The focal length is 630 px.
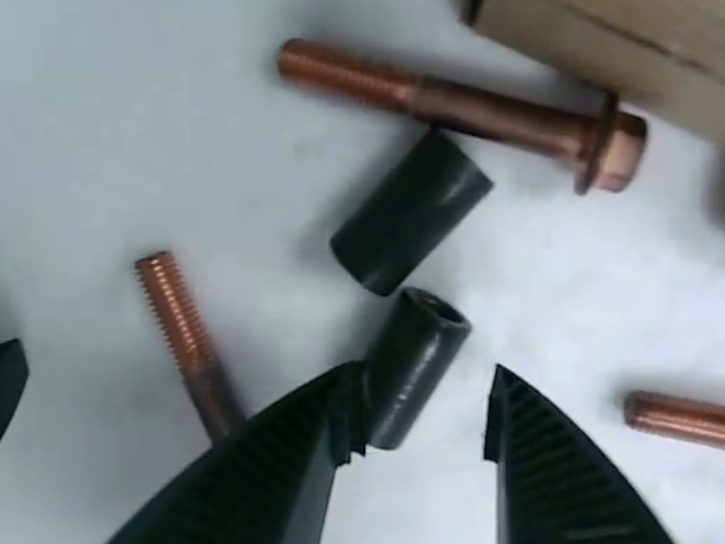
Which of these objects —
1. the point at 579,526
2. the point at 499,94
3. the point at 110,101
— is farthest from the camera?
the point at 110,101

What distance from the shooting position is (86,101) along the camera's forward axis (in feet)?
0.489

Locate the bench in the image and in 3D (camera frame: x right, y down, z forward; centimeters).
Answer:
(113, 127), at (-5.6, -3.3, 15.0)

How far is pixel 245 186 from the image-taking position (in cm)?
14.9

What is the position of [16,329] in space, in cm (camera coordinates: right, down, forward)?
(-8.6, 1.5, 16.5)

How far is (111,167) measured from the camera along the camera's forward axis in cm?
15.2

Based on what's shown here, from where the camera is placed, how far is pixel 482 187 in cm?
12.8

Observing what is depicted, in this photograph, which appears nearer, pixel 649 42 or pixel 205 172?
pixel 649 42

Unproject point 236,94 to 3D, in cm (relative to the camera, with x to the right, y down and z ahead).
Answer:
(-2.8, -3.9, 14.4)

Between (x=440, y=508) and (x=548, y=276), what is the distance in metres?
0.066

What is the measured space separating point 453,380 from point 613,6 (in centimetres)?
9.1

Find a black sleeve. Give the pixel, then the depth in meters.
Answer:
[416, 357], 0.136 meters

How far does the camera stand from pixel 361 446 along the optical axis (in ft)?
0.415

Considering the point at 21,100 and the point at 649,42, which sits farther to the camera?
the point at 21,100

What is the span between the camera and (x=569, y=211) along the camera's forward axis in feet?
0.460

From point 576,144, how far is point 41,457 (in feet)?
0.507

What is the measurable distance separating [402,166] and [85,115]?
7.5 cm

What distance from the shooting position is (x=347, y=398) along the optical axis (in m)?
0.124

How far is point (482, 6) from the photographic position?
0.370 ft
